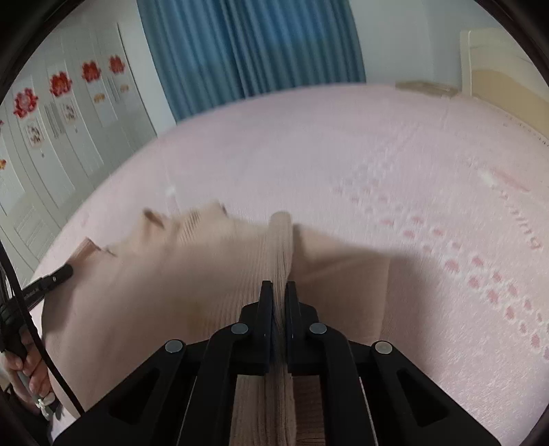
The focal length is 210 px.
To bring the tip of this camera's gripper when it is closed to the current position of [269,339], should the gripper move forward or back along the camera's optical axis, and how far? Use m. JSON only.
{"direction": "back", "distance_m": 0.056}

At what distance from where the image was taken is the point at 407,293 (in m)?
0.13

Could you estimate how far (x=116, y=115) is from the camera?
1340 millimetres

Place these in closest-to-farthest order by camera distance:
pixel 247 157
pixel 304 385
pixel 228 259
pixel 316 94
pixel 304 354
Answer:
pixel 304 354
pixel 304 385
pixel 228 259
pixel 247 157
pixel 316 94

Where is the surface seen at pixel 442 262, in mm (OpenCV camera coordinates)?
(137, 24, 139)

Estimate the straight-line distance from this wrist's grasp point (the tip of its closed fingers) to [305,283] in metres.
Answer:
0.02

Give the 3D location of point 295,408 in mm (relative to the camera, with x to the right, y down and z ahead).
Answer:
(10, 96, 87)

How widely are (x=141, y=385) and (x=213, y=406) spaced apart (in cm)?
2.6

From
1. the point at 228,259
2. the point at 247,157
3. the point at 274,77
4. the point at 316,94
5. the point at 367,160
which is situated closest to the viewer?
the point at 228,259

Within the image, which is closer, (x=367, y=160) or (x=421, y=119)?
(x=367, y=160)

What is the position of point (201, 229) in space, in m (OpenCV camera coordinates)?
(-0.080, -0.004, 0.213)

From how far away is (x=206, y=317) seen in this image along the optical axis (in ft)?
0.45

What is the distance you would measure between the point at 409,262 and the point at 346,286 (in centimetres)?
6.7

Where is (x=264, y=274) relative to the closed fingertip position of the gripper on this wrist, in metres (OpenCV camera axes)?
(-0.011, -0.009, 0.017)

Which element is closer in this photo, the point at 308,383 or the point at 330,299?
the point at 308,383

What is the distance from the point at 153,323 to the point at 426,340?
0.20 metres

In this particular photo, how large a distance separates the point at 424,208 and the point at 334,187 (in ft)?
0.36

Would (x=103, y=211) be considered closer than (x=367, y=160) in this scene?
No

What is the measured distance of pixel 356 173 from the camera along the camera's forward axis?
256 millimetres

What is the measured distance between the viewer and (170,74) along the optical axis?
1409 mm

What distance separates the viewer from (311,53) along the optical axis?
1.27 m

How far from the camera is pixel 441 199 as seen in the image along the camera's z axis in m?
0.19

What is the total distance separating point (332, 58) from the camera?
1277 mm

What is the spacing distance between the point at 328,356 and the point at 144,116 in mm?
2602

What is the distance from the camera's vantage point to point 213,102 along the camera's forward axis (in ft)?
5.43

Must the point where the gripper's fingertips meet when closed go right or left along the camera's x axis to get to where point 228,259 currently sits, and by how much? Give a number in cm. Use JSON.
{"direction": "left", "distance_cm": 4.3}

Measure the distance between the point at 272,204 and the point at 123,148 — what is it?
6.839 ft
